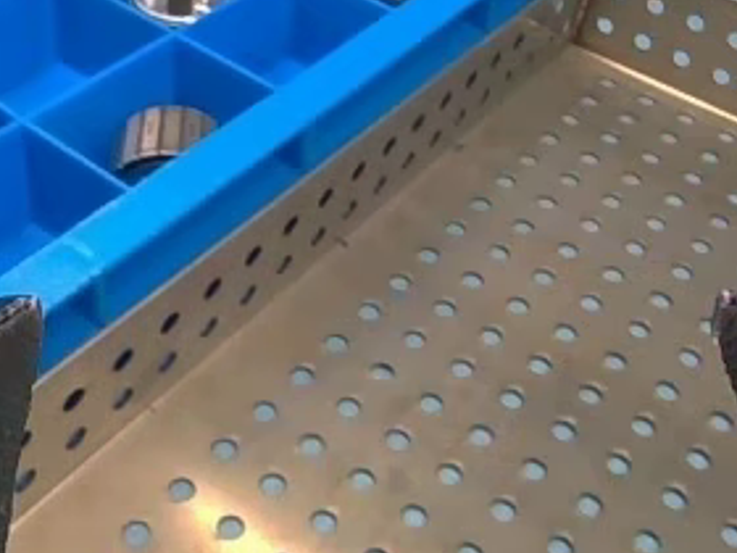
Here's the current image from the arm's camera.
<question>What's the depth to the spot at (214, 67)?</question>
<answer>Approximately 31.5 cm.</answer>
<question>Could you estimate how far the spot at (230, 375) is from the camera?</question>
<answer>Approximately 28.4 cm.</answer>
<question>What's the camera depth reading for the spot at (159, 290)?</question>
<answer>Roughly 24.7 cm.</answer>
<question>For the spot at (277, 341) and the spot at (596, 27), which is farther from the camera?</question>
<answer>The spot at (596, 27) is farther.</answer>
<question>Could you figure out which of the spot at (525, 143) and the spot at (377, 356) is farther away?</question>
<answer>I'd go with the spot at (525, 143).</answer>
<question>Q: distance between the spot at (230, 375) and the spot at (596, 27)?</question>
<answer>21.8 cm</answer>
